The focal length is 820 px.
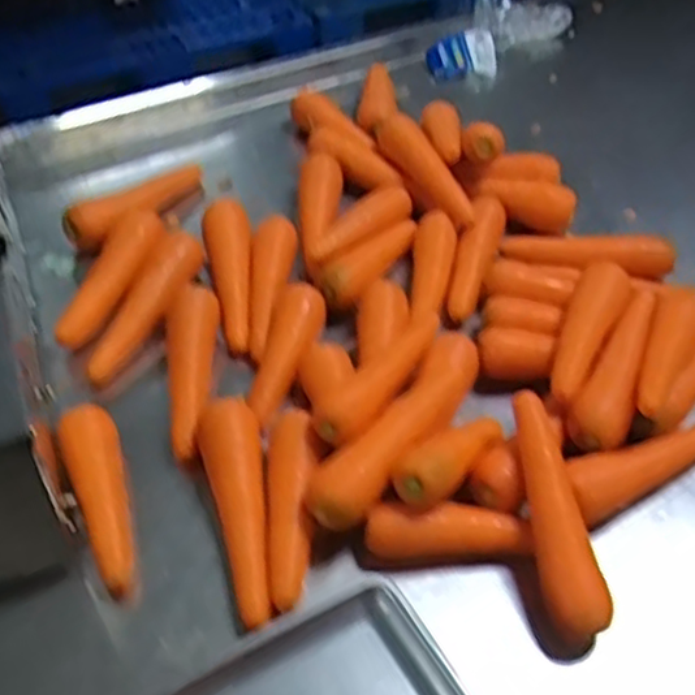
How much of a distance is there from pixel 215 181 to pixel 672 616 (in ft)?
2.17

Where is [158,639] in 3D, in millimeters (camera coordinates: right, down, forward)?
(-136, 209, 578)

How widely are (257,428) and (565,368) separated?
26.0 cm

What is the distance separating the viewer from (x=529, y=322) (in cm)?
76.0

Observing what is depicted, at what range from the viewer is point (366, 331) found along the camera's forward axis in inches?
29.86

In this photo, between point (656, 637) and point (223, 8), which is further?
point (223, 8)

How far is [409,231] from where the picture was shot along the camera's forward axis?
2.795ft

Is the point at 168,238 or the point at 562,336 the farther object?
the point at 168,238

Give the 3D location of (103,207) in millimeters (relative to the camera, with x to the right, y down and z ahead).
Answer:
(-249, -143, 845)

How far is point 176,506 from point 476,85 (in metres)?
0.80

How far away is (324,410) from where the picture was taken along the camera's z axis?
64.6 centimetres

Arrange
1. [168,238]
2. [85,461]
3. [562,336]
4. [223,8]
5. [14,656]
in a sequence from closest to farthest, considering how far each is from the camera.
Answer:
[14,656] < [85,461] < [562,336] < [168,238] < [223,8]

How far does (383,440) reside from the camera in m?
0.62

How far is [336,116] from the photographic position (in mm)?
980

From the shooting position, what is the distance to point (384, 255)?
822mm

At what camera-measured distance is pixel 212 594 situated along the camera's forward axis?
60.4cm

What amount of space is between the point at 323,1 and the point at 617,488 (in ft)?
7.39

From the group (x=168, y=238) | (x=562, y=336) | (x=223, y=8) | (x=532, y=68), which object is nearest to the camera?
(x=562, y=336)

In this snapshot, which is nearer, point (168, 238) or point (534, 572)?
point (534, 572)

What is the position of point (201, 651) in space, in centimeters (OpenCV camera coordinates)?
(-10.4, 21.6, 57.4)

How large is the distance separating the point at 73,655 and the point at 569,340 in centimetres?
46.3

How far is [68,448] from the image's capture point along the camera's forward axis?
2.102 ft

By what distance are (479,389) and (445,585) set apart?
191mm
